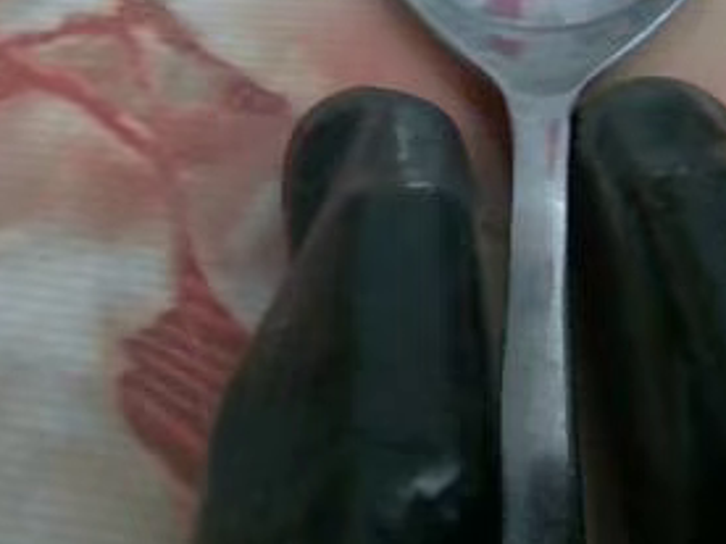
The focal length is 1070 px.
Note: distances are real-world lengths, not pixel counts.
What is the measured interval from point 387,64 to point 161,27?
0.088 ft

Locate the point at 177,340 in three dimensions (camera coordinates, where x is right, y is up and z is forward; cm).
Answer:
(-1.8, -0.6, 10.5)

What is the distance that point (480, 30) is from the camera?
0.12 metres

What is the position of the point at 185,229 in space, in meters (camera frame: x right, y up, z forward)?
(-0.019, 0.004, 0.110)

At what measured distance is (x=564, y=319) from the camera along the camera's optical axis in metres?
0.10

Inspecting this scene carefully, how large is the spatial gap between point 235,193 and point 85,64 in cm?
2.6

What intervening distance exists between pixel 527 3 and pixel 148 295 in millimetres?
54

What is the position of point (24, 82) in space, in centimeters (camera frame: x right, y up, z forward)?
(-3.9, 2.2, 12.0)

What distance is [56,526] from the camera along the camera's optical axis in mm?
99

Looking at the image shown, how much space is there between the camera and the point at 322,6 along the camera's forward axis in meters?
0.12

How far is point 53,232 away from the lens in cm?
11.1

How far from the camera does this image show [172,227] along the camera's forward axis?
0.360 feet

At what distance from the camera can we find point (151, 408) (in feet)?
0.34

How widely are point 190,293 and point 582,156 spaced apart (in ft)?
0.13

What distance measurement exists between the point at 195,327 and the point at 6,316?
0.78 inches

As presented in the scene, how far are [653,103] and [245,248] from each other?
0.04m

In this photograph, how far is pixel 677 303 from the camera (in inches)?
3.00

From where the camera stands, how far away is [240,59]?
0.12 meters
